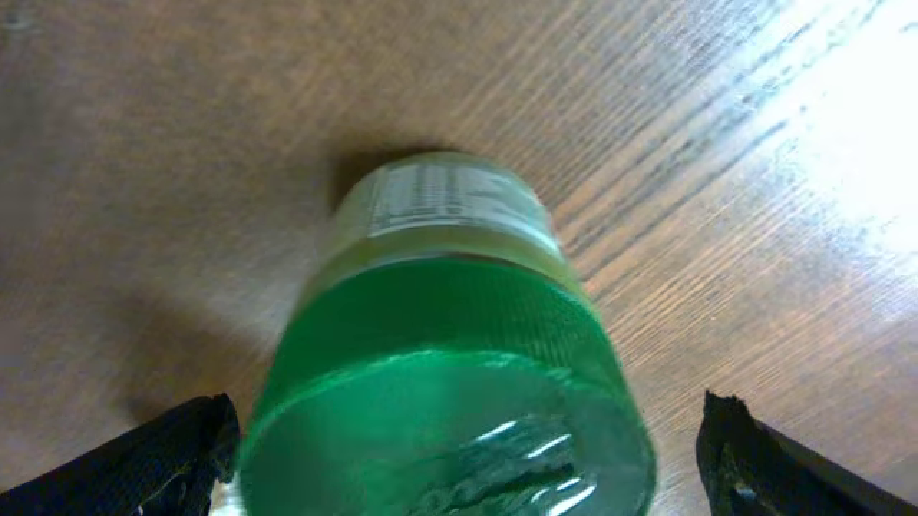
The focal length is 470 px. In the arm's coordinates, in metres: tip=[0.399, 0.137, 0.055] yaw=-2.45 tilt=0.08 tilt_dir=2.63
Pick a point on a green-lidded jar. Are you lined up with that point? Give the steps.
Green-lidded jar: at (448, 407)
Going straight down, the gripper lands at: (449, 270)
Offset right in the image ≈ -0.001 m
Offset up in the image ≈ 0.028 m (measured in the arm's xy plane; from this camera angle, the point appears below the landing spot)
Image right, in the arm's axes = (cos(yaw), sin(yaw)) = (cos(-2.45), sin(-2.45)) = (-0.770, -0.638)
Image up, in the arm's axes = (-sin(yaw), cos(yaw)) = (0.638, -0.770)
Move = offset right · image right + offset up · image up = -0.001 · (-0.770, -0.638) + 0.028 · (0.638, -0.770) = (0.019, -0.021) m
Target = tip + move = (0.399, 0.137) + (0.019, -0.021) = (0.418, 0.116) m
Length of the move = √(0.019² + (-0.021)²) = 0.028 m
Lined up (within 0.02 m)? 0.028 ≥ 0.02, so no
